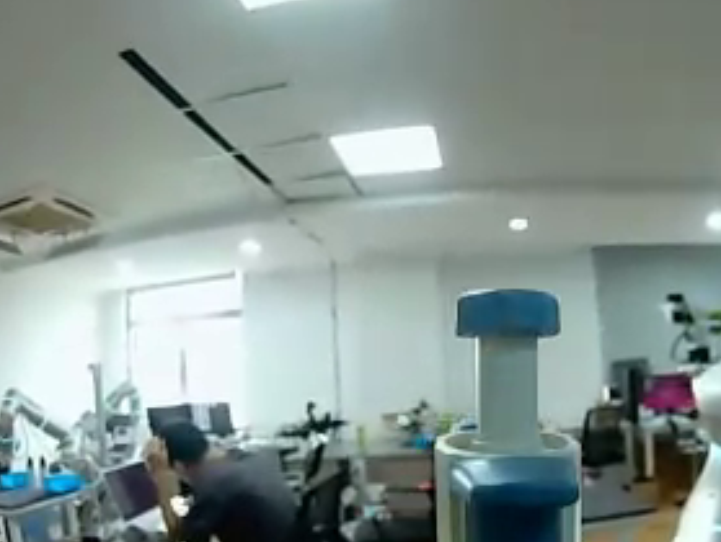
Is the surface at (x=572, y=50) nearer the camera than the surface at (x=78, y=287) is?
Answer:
yes
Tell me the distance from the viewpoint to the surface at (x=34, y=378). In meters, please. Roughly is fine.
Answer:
4.7
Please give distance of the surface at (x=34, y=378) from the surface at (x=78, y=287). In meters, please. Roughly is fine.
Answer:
1.3
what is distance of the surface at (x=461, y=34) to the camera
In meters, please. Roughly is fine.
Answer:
2.1
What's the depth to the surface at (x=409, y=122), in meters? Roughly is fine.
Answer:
3.0
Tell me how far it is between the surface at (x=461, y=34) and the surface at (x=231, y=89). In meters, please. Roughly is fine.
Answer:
1.1
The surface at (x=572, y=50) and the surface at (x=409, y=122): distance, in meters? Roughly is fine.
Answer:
1.0
